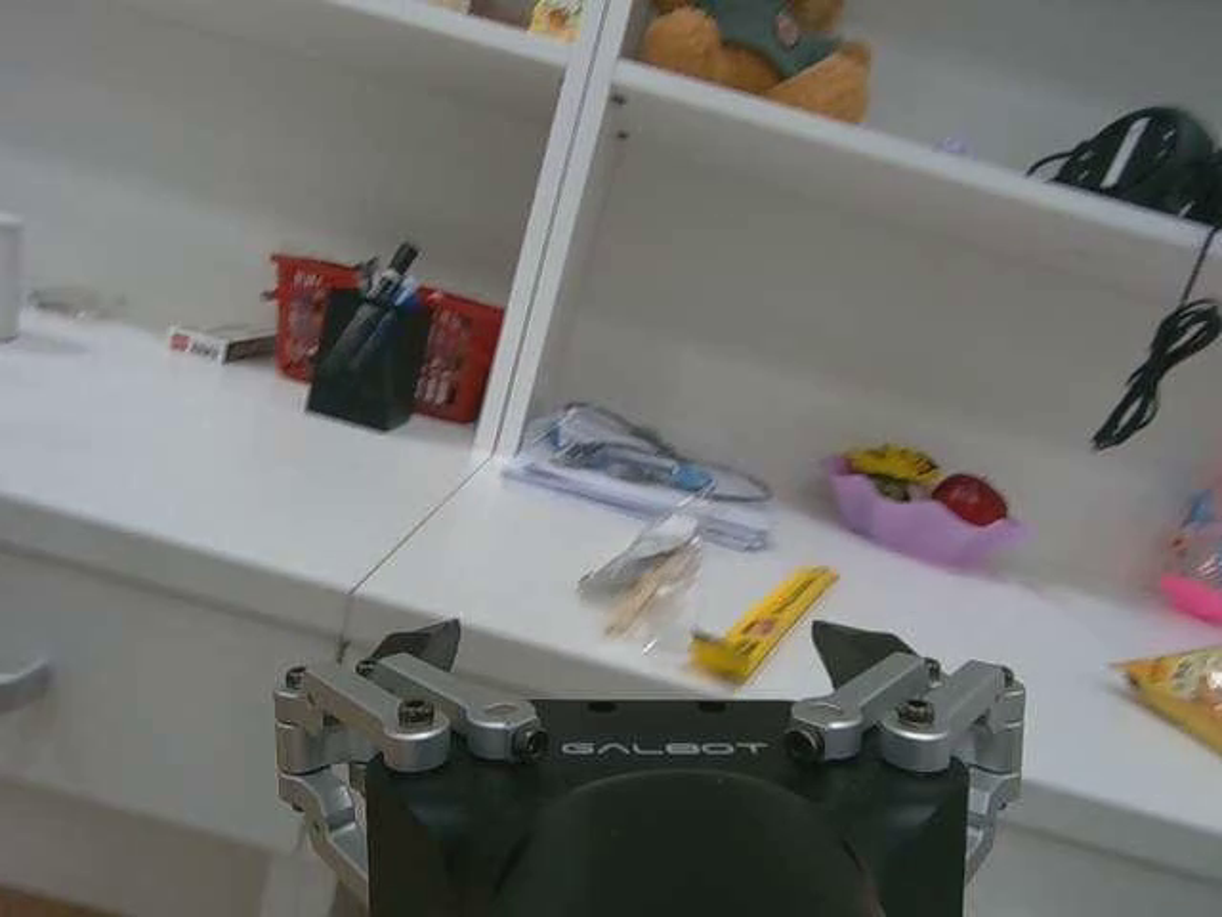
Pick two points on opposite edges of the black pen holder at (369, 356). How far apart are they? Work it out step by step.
Physical size ~ 10.2 cm
Endpoints: (354, 424), (381, 306)
Size in pixels = sqrt((381 - 354)**2 + (424 - 306)**2) = 121 px
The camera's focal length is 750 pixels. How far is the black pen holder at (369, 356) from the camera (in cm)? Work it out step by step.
Depth = focal length * physical size / size in pixels = 750 * 10.2 / 121 = 63.2 cm
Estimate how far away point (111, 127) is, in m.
0.837
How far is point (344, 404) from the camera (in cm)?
63.3
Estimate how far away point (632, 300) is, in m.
0.849
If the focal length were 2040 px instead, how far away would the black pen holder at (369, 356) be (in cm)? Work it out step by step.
Depth = focal length * physical size / size in pixels = 2040 * 10.2 / 121 = 172.0 cm
